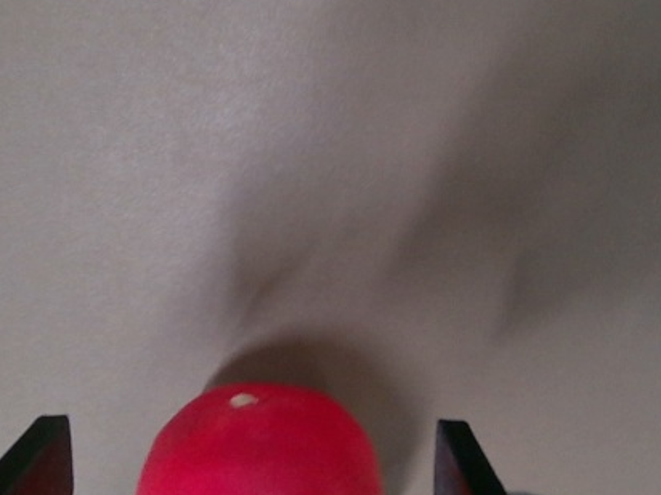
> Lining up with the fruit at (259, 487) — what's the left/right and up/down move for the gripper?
0.0 inches to the right and 0.5 inches down to line up with the fruit at (259, 487).
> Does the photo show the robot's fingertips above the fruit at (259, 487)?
Yes.
